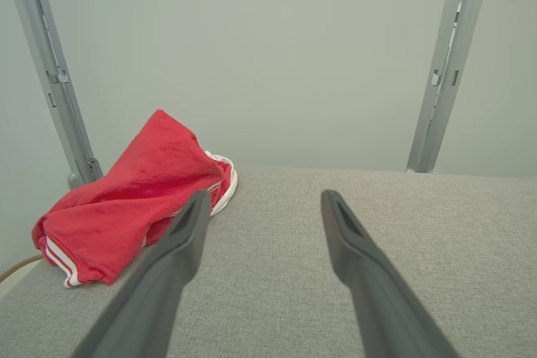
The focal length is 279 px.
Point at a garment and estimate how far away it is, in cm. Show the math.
Position in the image: (133, 215)
Edges: (65, 273), (202, 148)
Size in the image = √((202 − 65)² + (273 − 148)²) = 185 px
Real size ≈ 19.9 cm
Distance from the camera = focal length × real size ÷ size in the image = 279 × 19.9 ÷ 185 = 30.0 cm
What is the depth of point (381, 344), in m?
0.060
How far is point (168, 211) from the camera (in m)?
0.306
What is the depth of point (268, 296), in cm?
25.5
